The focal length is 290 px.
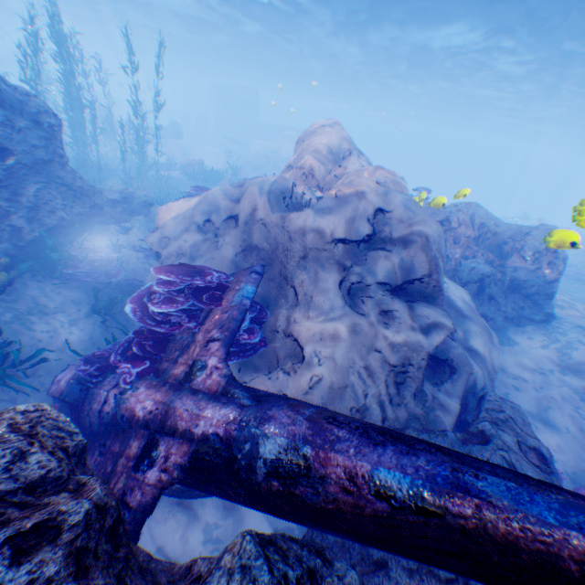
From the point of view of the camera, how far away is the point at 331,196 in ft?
20.1

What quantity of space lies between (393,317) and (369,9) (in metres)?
22.5

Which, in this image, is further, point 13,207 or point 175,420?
point 13,207

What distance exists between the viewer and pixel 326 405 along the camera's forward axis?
14.5ft

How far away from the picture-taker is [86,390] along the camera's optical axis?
4.81 m

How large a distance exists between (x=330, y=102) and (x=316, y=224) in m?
61.2

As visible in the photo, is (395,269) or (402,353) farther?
(395,269)

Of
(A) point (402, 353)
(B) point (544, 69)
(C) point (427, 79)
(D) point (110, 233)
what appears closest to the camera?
(A) point (402, 353)

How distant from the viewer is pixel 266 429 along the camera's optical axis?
8.32 feet

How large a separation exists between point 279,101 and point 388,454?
81840 millimetres

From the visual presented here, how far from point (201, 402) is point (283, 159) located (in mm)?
32921

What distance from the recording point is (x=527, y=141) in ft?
173

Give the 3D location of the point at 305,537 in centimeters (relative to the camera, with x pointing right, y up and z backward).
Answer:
(14, -249, -298)

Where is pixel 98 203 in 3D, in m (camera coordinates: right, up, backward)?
(-5.96, 2.74, -8.98)

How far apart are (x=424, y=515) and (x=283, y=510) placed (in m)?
1.22

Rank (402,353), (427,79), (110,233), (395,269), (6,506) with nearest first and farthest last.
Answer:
(6,506), (402,353), (395,269), (110,233), (427,79)

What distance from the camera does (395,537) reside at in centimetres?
192

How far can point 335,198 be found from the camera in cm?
607

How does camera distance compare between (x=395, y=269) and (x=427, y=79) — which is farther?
(x=427, y=79)

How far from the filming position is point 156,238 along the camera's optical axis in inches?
309

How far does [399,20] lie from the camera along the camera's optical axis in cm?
1877

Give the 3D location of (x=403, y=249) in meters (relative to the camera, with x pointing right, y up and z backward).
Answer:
(2.12, 0.83, -5.59)

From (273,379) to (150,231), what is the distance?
7.61 meters
